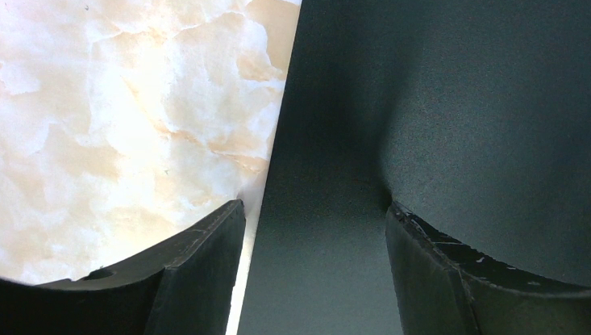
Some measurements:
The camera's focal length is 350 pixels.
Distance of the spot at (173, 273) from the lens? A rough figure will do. About 0.08 m
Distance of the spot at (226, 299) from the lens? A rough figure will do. About 0.12 m
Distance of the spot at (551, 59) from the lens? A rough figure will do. About 0.13 m
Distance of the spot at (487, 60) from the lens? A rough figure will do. About 0.13 m
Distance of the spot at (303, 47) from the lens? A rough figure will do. About 0.13 m
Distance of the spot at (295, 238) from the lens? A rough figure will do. About 0.16 m
